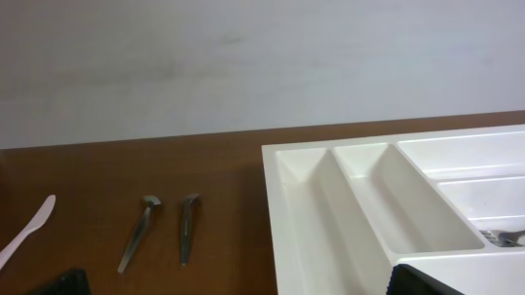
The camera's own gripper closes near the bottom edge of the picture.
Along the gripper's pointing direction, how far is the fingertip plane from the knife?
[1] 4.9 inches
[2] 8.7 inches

[2]

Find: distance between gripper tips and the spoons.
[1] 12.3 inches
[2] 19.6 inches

[1]

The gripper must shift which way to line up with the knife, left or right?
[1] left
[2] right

[1]

